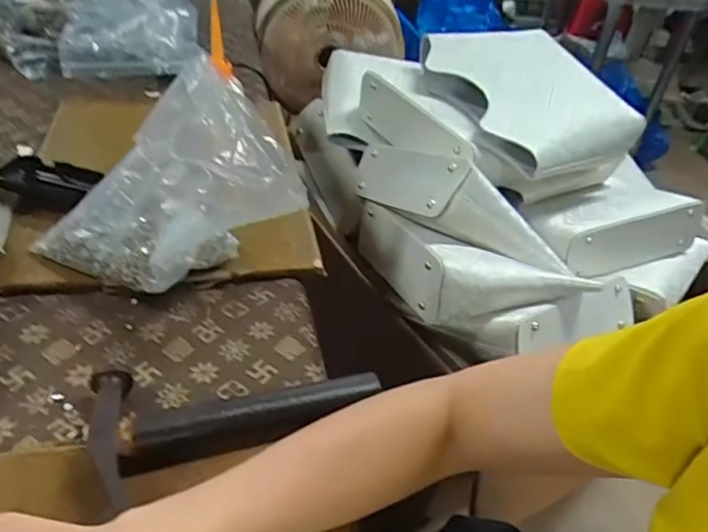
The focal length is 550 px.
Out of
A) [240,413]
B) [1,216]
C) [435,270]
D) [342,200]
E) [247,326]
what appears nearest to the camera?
[240,413]

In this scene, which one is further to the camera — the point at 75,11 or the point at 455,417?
the point at 75,11

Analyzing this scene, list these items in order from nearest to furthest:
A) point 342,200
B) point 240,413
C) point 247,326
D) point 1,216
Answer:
point 240,413
point 247,326
point 1,216
point 342,200

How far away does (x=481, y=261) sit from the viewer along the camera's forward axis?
27.62 inches

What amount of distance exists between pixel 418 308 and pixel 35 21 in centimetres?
73.5

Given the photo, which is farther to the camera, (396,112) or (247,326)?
(396,112)

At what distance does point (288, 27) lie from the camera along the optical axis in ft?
3.76

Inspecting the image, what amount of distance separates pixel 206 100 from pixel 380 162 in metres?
0.44

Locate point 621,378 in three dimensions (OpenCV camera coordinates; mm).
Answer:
(131, 55, 272)

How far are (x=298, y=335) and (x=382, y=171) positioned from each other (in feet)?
1.51

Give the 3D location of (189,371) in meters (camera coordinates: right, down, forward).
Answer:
(-0.134, 0.086, 0.454)

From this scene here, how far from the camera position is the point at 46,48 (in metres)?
0.87

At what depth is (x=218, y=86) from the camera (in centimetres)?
48.9

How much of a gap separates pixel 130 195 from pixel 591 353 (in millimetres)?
397

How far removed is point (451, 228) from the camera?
72.0 centimetres

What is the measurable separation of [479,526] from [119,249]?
43.5 centimetres

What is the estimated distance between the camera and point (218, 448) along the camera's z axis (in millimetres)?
388

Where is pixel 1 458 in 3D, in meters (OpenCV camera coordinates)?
(-0.234, 0.127, 0.367)

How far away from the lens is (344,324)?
2.326ft

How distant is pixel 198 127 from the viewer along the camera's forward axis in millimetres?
474

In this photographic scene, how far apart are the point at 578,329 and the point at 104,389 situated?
70.2 centimetres

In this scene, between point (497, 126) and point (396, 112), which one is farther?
point (497, 126)

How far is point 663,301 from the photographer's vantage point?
0.84 meters
